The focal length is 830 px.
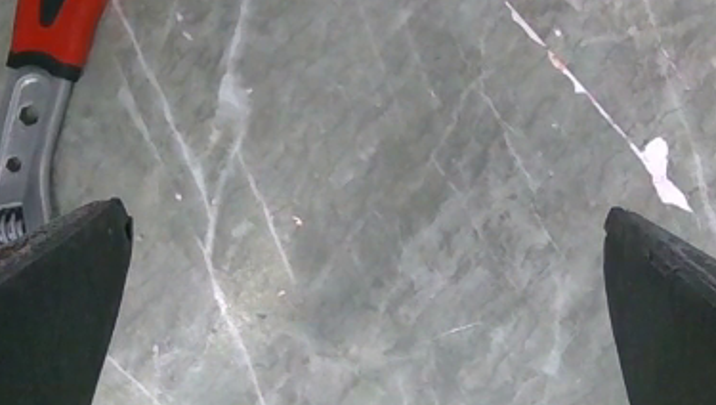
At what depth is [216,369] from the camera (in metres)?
0.34

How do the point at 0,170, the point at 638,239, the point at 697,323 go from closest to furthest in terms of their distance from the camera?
the point at 697,323 → the point at 638,239 → the point at 0,170

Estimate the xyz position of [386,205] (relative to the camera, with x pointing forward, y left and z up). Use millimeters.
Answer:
(341, -12, -1)

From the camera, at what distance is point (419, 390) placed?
339mm

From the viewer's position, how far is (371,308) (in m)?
0.34

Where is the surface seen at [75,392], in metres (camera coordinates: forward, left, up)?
(0.131, 0.043, -0.029)

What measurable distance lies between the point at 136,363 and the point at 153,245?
4.8 cm

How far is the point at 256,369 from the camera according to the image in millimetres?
342

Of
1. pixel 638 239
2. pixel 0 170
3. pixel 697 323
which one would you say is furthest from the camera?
pixel 0 170

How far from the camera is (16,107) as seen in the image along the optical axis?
1.109 ft

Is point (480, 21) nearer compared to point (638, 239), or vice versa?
point (638, 239)

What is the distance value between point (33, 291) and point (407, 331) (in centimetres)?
23.7

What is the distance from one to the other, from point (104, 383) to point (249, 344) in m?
0.06

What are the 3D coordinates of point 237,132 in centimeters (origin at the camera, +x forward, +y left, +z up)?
(34.4, 4.9, 2.9)

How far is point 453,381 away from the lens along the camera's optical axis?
33.8 centimetres

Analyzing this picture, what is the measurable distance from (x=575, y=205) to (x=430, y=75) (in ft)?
0.26

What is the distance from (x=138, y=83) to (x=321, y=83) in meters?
0.08

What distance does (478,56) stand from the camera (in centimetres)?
34.0

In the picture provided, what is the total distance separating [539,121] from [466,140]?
3.1 centimetres

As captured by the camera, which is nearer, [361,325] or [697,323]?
[697,323]

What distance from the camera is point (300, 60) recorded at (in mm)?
344

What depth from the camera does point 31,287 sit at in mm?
114

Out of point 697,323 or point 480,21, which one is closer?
point 697,323
